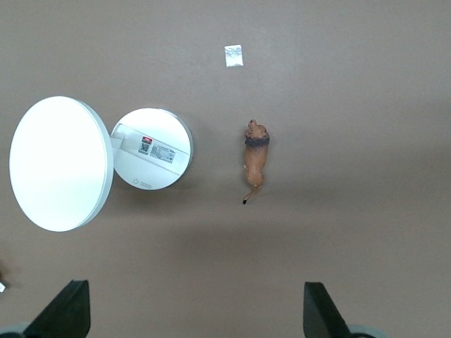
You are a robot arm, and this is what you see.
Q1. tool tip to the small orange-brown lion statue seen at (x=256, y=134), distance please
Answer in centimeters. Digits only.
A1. 32

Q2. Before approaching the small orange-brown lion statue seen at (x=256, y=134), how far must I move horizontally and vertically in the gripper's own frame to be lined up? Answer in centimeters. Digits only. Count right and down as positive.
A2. [6, -6]

